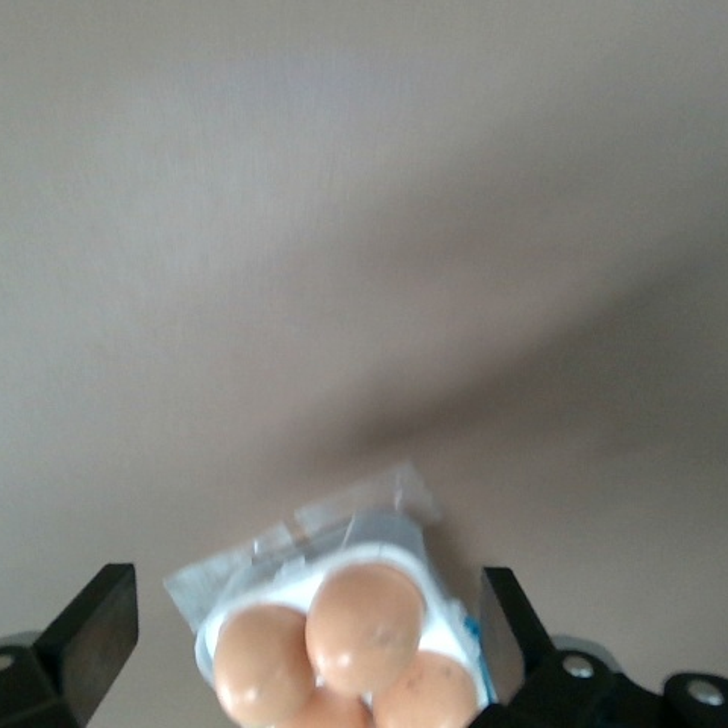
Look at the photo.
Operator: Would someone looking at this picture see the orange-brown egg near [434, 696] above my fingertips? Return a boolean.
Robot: false
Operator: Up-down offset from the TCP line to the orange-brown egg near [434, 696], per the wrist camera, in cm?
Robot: 6.4 down
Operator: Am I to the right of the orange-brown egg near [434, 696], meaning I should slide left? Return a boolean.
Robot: false
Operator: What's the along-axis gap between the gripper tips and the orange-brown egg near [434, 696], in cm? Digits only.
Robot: 3.8
